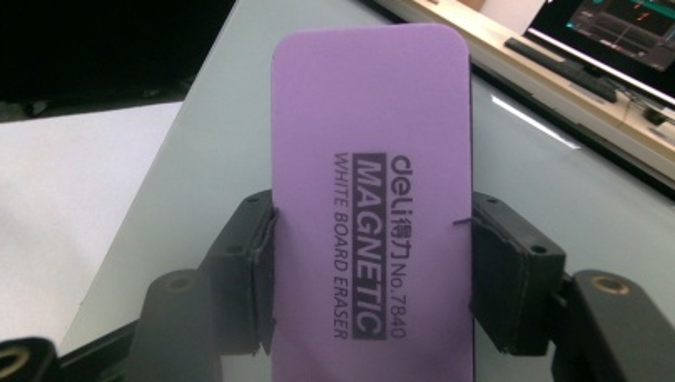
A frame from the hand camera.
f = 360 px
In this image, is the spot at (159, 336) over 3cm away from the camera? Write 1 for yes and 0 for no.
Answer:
1
